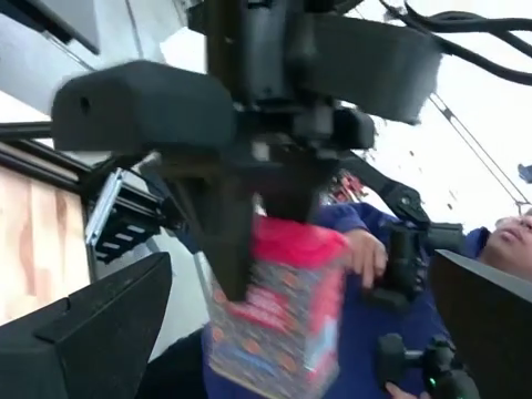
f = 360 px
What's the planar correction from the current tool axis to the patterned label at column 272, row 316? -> 9mm to the left, 52mm down
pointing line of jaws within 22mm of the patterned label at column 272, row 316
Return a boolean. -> False
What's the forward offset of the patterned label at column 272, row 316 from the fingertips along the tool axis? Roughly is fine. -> 43mm
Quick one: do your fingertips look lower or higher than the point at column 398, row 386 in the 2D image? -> Higher
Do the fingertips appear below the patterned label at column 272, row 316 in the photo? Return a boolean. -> False
